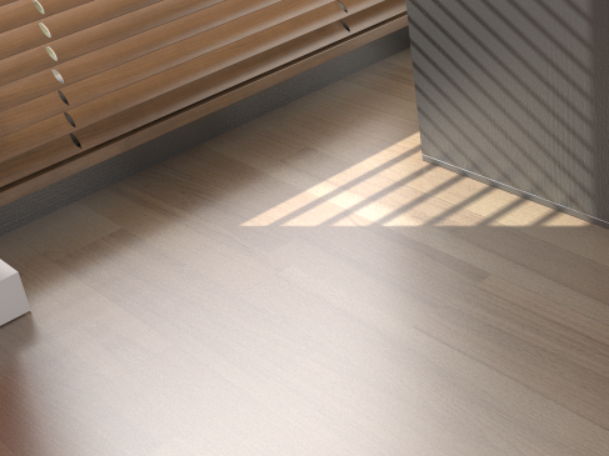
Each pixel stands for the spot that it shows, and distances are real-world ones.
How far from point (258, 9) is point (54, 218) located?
1.52 ft

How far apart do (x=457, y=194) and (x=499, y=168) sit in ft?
0.24

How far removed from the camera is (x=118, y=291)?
1.49 metres

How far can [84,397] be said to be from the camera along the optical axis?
1297 millimetres

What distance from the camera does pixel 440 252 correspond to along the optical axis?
1.45m

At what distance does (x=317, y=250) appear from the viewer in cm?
150

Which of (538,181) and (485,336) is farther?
(538,181)

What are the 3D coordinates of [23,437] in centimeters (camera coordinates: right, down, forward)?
(-31, 23, 125)

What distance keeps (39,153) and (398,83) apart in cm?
65

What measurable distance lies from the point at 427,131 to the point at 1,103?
611 mm

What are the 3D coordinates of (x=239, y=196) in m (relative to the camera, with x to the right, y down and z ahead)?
(-0.10, -0.05, 1.67)

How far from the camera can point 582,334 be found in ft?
4.13

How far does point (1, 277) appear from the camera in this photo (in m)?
1.44

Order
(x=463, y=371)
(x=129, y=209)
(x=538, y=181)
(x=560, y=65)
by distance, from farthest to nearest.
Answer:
(x=129, y=209)
(x=538, y=181)
(x=560, y=65)
(x=463, y=371)

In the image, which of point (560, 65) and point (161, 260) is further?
point (161, 260)

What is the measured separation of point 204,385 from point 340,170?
0.52 meters

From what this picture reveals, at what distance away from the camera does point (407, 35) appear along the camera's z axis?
82.0 inches

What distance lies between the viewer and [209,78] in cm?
180

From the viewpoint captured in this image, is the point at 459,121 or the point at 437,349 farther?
the point at 459,121

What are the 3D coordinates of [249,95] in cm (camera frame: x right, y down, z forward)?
(-9, -22, 183)

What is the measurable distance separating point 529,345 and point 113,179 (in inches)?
31.0

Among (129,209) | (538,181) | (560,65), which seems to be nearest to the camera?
(560,65)

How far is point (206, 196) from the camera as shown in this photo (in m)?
1.69
